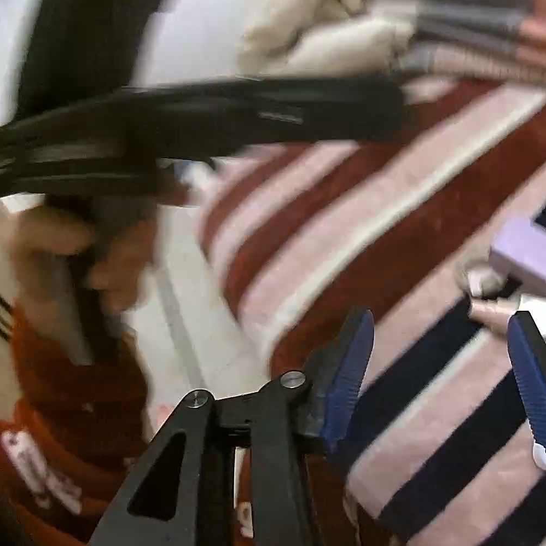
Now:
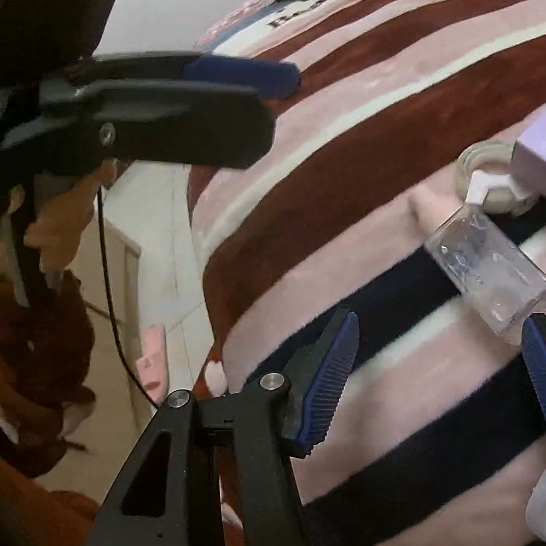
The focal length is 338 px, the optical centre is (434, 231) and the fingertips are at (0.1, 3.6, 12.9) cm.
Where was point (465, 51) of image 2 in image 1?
[440, 162]
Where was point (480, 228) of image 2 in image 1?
[480, 305]
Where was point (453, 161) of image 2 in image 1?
[451, 261]
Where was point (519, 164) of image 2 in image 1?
[494, 261]
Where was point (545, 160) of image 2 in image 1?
[508, 257]
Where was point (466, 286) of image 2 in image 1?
[475, 338]
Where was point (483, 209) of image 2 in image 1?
[482, 296]
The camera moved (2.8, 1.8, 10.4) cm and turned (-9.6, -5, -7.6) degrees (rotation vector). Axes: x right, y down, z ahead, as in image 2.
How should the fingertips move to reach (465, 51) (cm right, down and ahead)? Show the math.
Match in image 1: (440, 162)
Lens distortion: too large to triangulate
Estimated depth ≈ 25.9 cm
Right of the camera ≈ 2.7 cm
Down from the camera ≈ -15.5 cm
Offset = (right, down, depth) − fingertips = (2.7, -15.5, 25.9) − (0.1, 3.6, 12.9) = (2.6, -19.1, 13.0) cm
Between the fingers? no
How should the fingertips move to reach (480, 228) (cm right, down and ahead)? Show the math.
Match in image 1: (480, 305)
Lens distortion: too large to triangulate
Estimated depth ≈ 13.9 cm
Right of the camera = (x − centre x) × depth ÷ focal length = (480 − 434) × 13.9 ÷ 338 = 1.9 cm
Down from the camera = (y − centre y) × depth ÷ focal length = (228 − 231) × 13.9 ÷ 338 = -0.1 cm
Offset = (right, down, depth) − fingertips = (1.9, -0.1, 13.9) − (0.1, 3.6, 12.9) = (1.8, -3.7, 1.0) cm
Between the fingers? no
